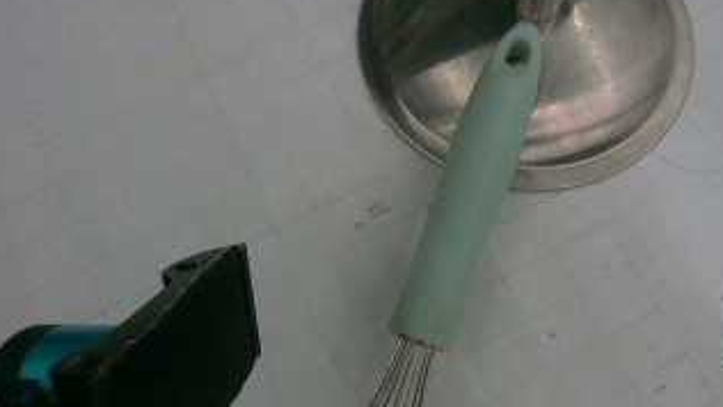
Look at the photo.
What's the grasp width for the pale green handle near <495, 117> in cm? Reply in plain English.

A grasp on the pale green handle near <495, 117> requires a jaw opening of about 2.1 centimeters.

